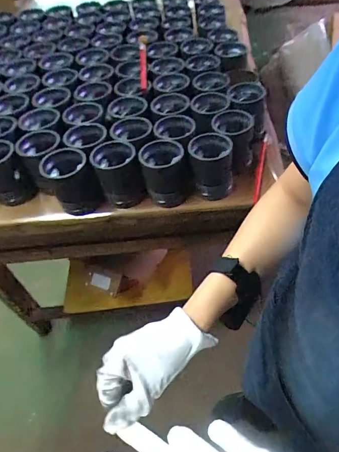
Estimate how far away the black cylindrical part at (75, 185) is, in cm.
74.5
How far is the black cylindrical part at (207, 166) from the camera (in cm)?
75.1
